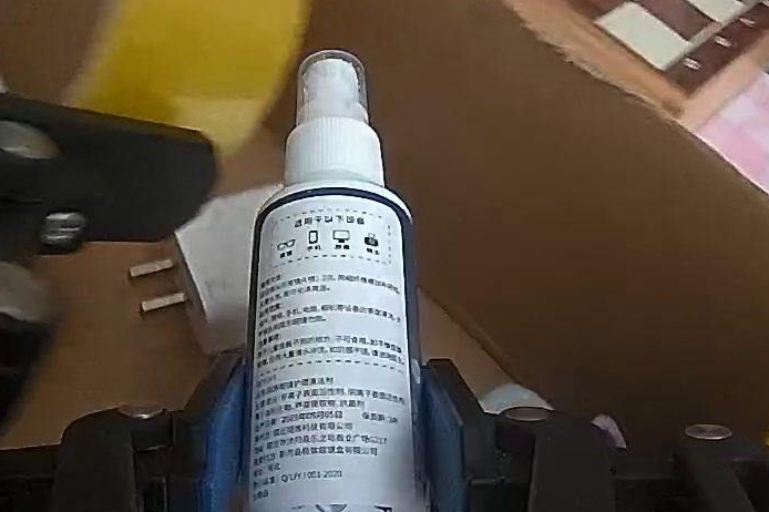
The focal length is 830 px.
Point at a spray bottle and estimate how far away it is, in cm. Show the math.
Location: (332, 330)
Edges: (247, 315), (418, 315)
Span in pixels = 418 − 247 = 171 px
Actual span ≈ 2.7 cm
Depth = focal length × actual span / span in pixels = 830 × 2.7 / 171 = 13.1 cm
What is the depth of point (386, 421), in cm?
11.4
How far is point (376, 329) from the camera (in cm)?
12.2
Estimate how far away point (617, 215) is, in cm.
18.6
